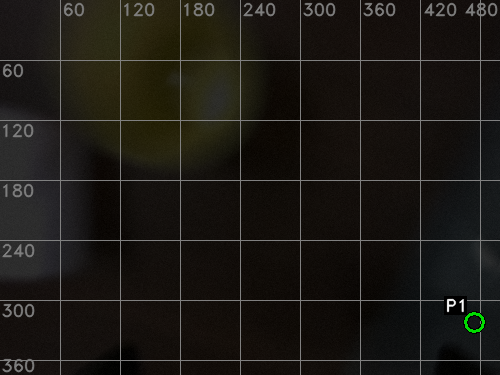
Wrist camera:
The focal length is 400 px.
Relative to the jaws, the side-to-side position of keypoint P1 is 13.3cm to the right.
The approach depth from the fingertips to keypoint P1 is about 15.6cm.
